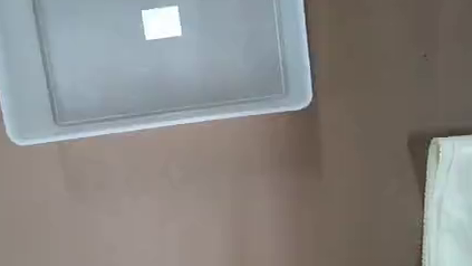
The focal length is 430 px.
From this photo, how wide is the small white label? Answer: approximately 1.8in
